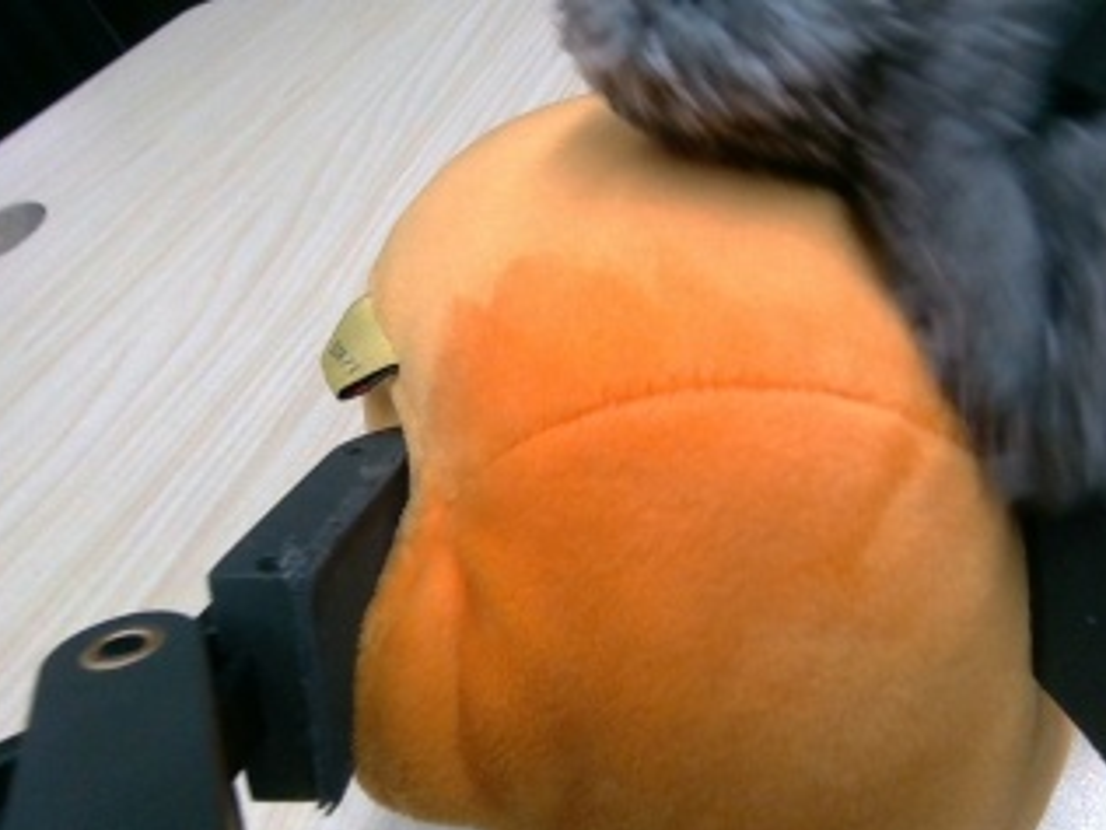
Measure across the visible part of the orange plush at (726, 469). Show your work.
Physical size ≈ 5.5 cm
Edges: (414, 469), (978, 469)
Apparent size = 978 - 414 = 564 px
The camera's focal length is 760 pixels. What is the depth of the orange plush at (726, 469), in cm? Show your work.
Depth = focal length × physical size / apparent size = 760 × 5.5 / 564 = 7.4 cm
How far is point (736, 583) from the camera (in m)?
0.068
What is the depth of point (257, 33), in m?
0.449
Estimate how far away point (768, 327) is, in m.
0.068
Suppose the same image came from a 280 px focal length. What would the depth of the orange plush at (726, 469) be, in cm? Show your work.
Depth = focal length × physical size / apparent size = 280 × 5.5 / 564 = 2.7 cm
